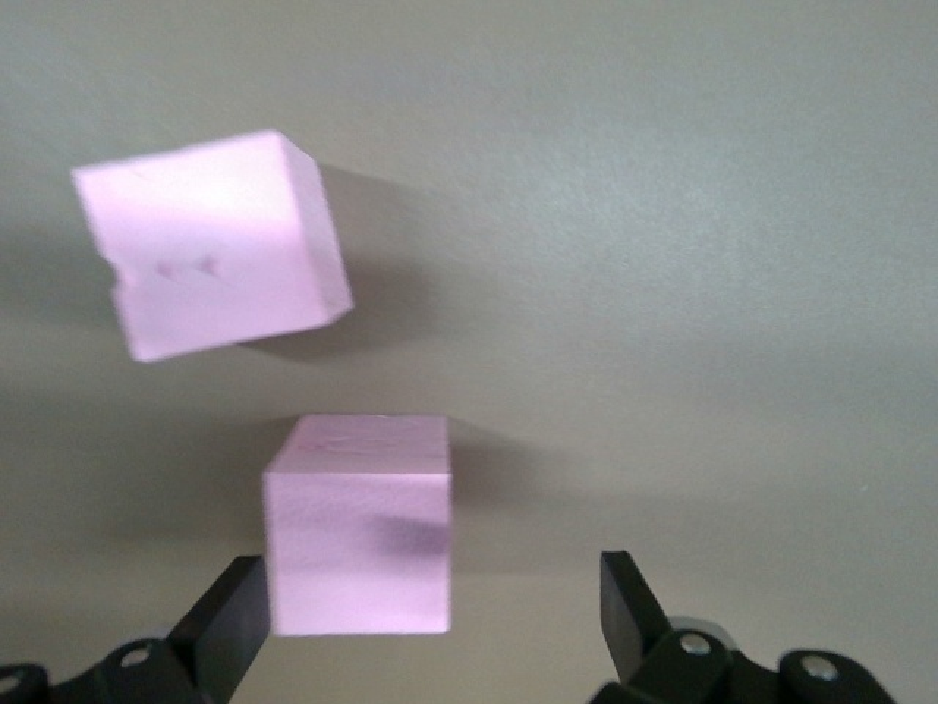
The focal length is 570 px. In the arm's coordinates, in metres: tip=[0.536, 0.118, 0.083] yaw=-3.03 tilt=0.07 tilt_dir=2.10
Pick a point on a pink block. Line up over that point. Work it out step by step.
Pink block: pixel (216, 233)
Spot straight below the gripper: (437, 519)
Gap right in the picture ≈ -0.066 m
Gap up in the picture ≈ 0.094 m
Picture right, in the arm's axes = (cos(yaw), sin(yaw)) = (cos(-3.03), sin(-3.03)) = (-0.994, -0.111)
Picture up, in the arm's axes = (-sin(yaw), cos(yaw)) = (0.111, -0.994)
Move = gap right · picture right + gap up · picture up = -0.066 · (-0.994, -0.111) + 0.094 · (0.111, -0.994) = (0.076, -0.086) m
Goal = tip + move = (0.536, 0.118) + (0.076, -0.086) = (0.612, 0.032) m
Length of the move = √(0.076² + (-0.086)²) = 0.115 m
Lined up already (within 0.02 m)? 0.115 ≥ 0.02, so no
